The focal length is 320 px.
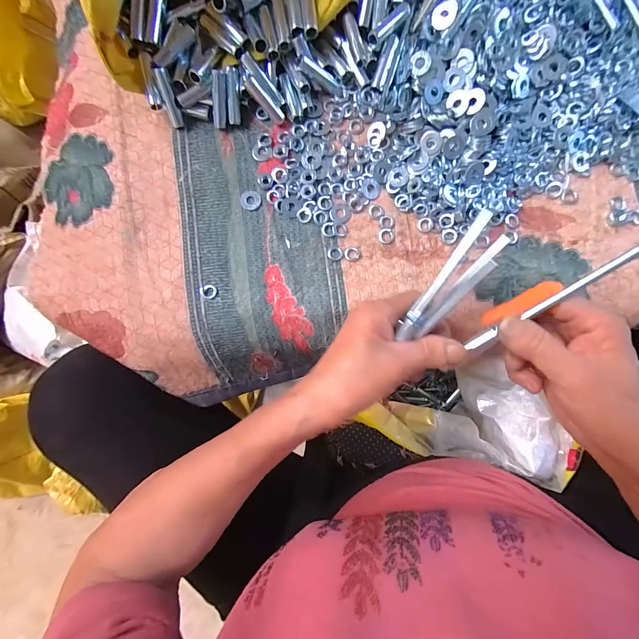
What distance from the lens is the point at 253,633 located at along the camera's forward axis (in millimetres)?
186

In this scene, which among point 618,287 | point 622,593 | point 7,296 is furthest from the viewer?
point 7,296

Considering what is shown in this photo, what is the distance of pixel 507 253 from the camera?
291 millimetres

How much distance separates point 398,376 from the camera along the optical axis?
22.7 cm

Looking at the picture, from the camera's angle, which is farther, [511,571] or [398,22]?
[398,22]

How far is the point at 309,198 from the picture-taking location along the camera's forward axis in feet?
0.985

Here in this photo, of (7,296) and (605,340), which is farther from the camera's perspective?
(7,296)

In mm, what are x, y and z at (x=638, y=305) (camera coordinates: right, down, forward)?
(279, -12, 284)

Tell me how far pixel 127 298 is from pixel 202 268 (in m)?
0.071

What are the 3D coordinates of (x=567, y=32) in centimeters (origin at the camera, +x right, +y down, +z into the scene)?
(20.6, -23.9, 27.0)

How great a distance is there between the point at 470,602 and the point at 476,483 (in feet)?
0.448

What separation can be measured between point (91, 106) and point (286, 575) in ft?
1.391

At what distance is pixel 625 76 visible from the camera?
0.912 feet

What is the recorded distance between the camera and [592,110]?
0.281m

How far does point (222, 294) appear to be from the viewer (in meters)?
0.290

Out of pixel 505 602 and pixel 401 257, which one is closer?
pixel 505 602

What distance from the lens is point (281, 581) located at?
214mm

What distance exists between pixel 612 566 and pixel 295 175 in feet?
1.183

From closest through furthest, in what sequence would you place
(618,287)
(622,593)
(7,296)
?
1. (622,593)
2. (618,287)
3. (7,296)

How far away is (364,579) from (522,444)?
0.242 meters

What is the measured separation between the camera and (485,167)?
0.947ft

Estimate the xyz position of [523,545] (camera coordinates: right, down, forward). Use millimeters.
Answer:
(136, 151, 217)

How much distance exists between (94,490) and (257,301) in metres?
0.219
